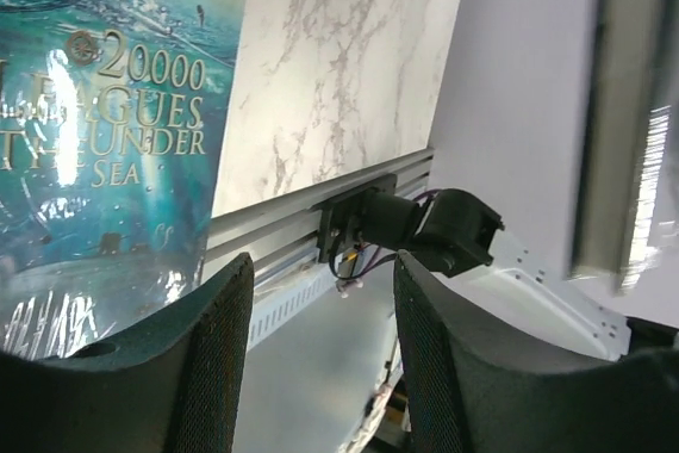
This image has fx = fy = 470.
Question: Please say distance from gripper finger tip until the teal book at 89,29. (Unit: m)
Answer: 0.125m.

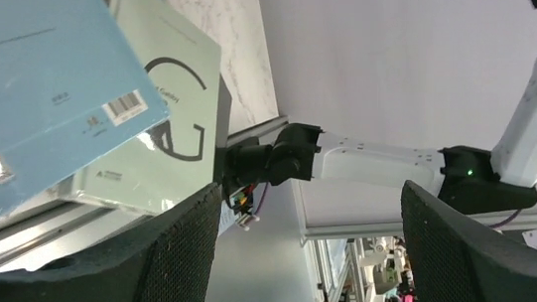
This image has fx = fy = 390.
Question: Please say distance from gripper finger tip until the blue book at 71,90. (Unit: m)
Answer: 0.222m.

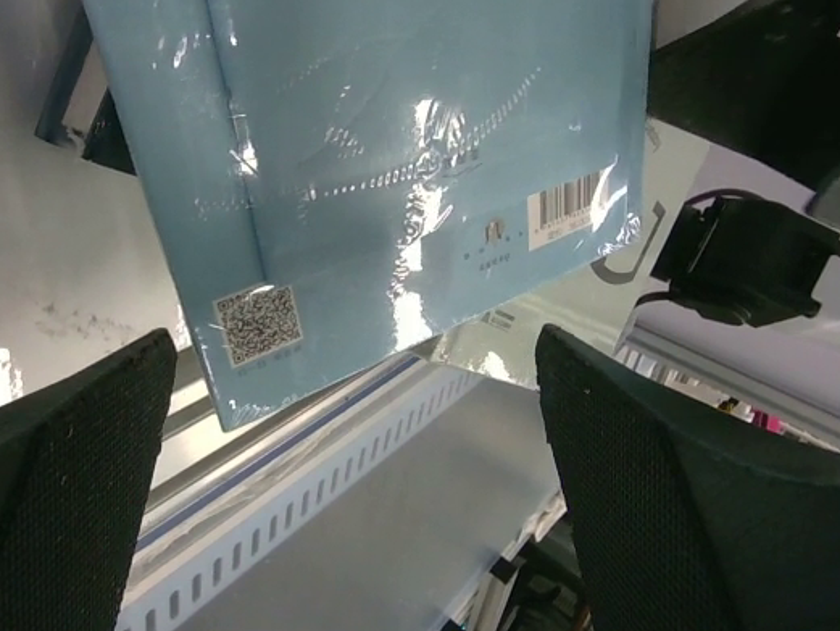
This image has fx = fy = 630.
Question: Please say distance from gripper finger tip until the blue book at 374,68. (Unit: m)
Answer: 0.061m.

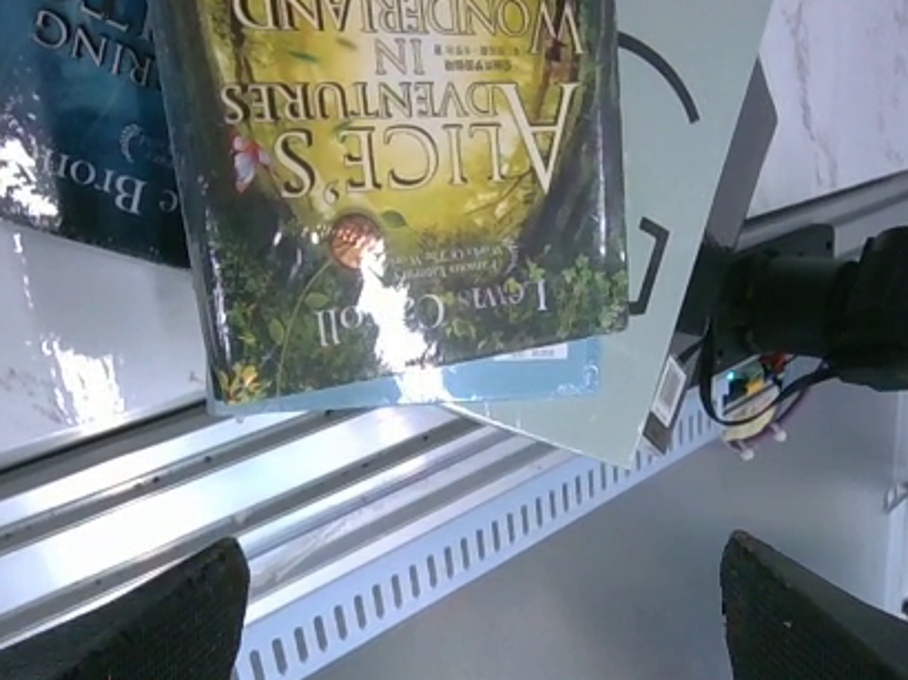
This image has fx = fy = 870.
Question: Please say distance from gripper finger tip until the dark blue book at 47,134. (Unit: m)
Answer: 0.198m.

